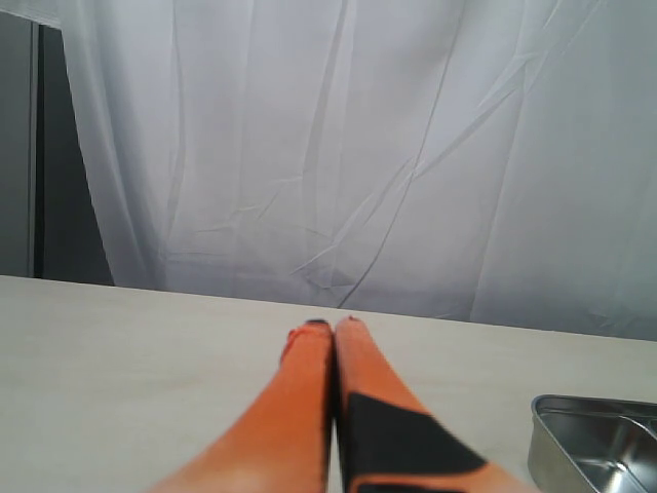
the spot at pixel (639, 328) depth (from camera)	88.6 centimetres
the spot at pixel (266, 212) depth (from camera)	76.6 centimetres
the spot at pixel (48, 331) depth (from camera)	55.9 centimetres
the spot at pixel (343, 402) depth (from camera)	9.3 centimetres
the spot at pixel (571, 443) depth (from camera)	48.6 centimetres
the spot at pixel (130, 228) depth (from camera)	77.9 centimetres
